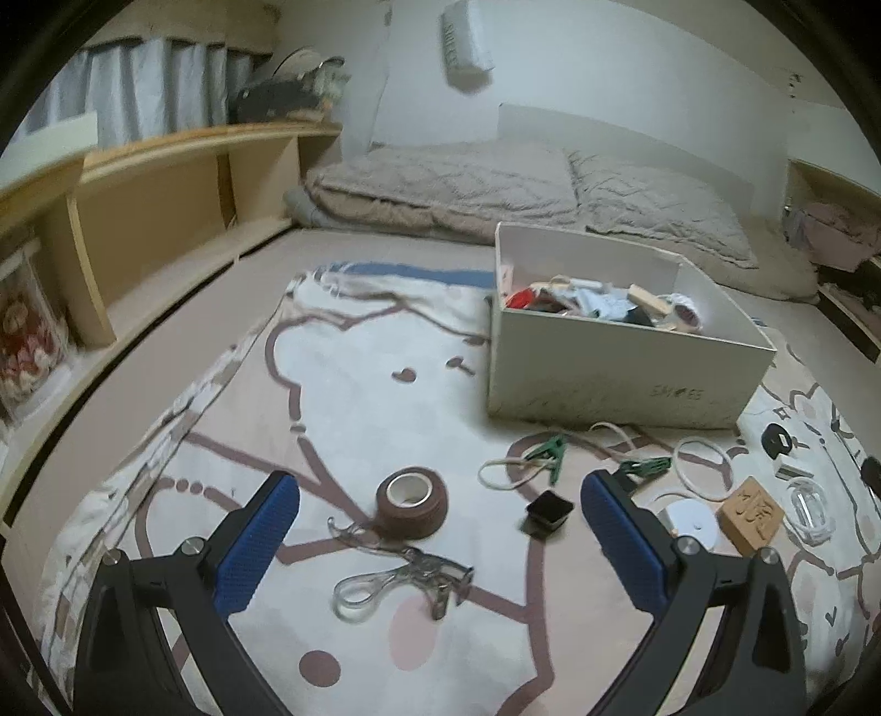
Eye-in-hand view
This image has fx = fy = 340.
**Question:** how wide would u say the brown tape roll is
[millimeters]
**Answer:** 45

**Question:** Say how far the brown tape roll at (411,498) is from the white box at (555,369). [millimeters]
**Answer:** 153

